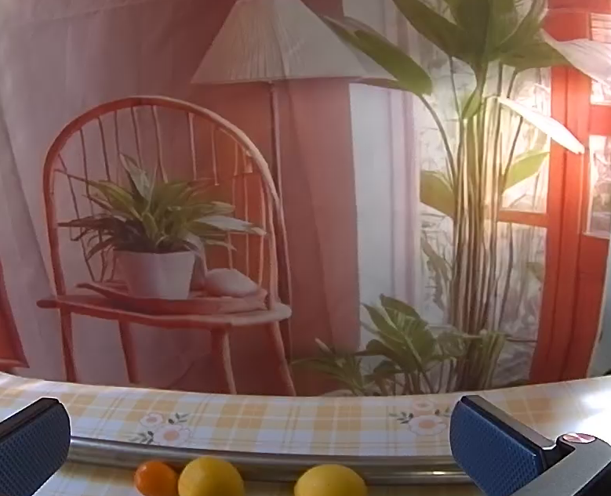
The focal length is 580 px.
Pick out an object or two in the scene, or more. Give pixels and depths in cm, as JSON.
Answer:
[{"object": "yellow lemon", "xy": [211, 485], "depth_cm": 45.3}, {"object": "yellow-checked bench", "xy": [288, 414], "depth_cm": 61.4}, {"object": "metal rod", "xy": [256, 461], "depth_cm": 50.4}]

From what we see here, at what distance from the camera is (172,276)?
3.064ft

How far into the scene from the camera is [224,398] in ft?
2.15

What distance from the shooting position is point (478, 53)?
0.73 metres

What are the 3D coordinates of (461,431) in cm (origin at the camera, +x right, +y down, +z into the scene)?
(3.6, 4.1, 12.5)

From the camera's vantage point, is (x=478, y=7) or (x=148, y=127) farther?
(x=148, y=127)

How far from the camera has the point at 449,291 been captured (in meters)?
0.86

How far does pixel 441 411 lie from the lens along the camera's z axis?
1.972 ft

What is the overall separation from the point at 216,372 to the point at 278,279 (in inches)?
8.32

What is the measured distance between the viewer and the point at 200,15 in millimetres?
768

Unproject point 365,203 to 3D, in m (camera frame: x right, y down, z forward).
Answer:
(0.086, -0.064, 0.838)

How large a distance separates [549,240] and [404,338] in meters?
0.27

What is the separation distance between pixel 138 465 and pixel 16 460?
0.47 m

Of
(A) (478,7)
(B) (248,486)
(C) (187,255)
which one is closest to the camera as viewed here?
(B) (248,486)

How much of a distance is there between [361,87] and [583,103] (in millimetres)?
310

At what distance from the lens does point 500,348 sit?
0.87m

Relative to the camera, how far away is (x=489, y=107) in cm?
75.3

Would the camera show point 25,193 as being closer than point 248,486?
No
